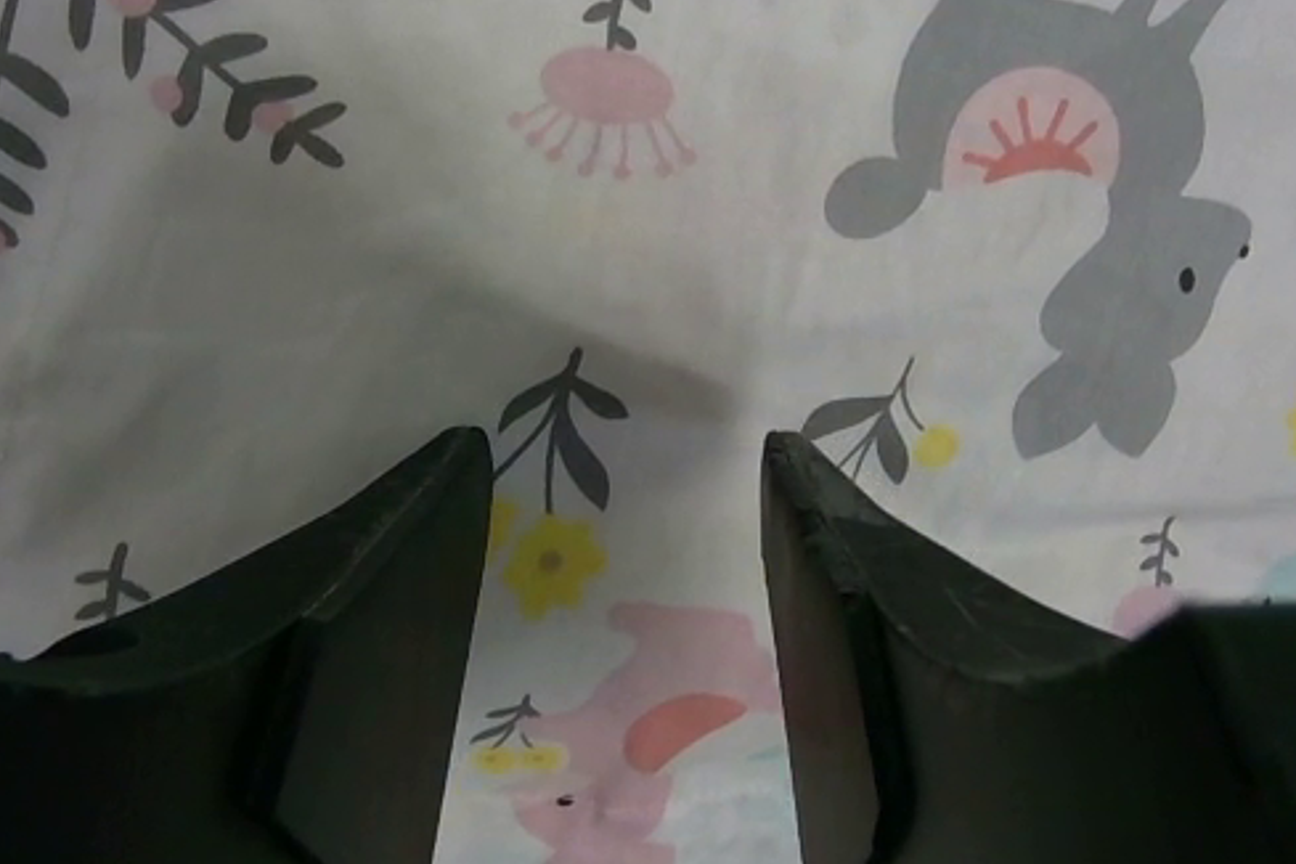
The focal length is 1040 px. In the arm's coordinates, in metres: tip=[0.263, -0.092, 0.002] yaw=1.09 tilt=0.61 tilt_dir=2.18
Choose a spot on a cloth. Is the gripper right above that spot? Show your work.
Cloth: pixel (966, 83)
Spot straight below the gripper: (616, 449)
Offset right in the image: about 0.051 m
Offset up in the image: about 0.049 m
Image right, in the arm's axes = (cos(yaw), sin(yaw)) = (cos(1.09), sin(1.09)) = (0.462, 0.887)
Image up, in the arm's axes = (-sin(yaw), cos(yaw)) = (-0.887, 0.462)
Move = offset right * image right + offset up * image up = 0.051 * (0.462, 0.887) + 0.049 * (-0.887, 0.462) = (-0.020, 0.068) m
Target = tip + move = (0.263, -0.092) + (-0.020, 0.068) = (0.243, -0.024) m
Length of the move = sqrt((-0.020)^2 + 0.068^2) = 0.071 m
Lined up (within 0.02 m)? 0.071 >= 0.02, so no
